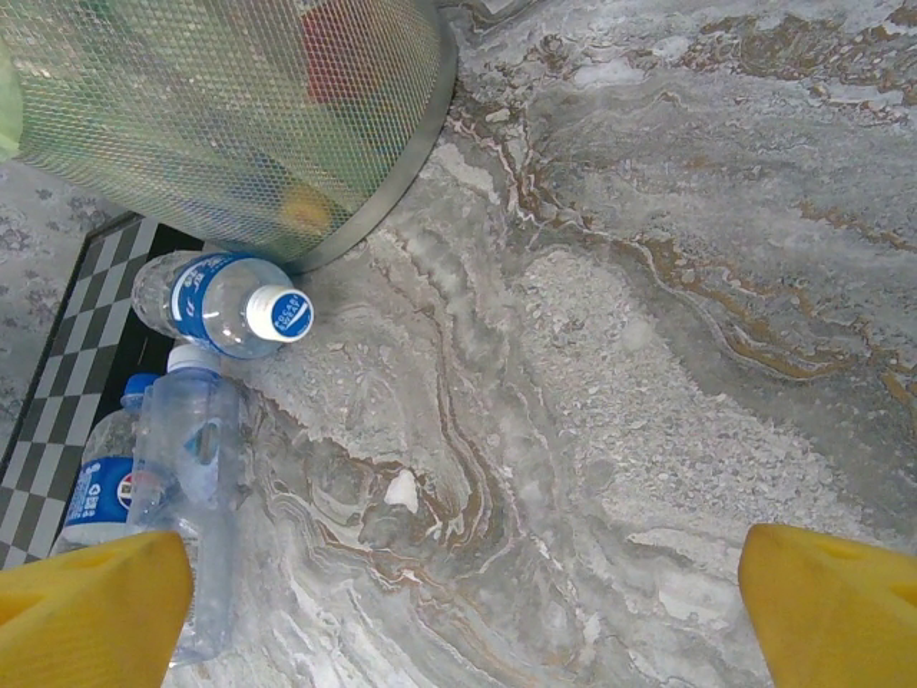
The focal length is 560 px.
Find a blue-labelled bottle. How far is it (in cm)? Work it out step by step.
Position in the image: (229, 303)
Endpoints: (209, 350), (238, 252)
Span in the image = √((238 − 209)² + (350 − 252)²) = 102 px
Real span ≈ 6.0 cm
Depth = focal length × real span / span in the image = 560 × 6.0 / 102 = 32.9 cm
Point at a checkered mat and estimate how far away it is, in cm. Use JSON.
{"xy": [56, 359], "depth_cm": 50.9}
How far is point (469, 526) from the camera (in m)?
0.23
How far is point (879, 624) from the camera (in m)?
0.06
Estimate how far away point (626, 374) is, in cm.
21.1
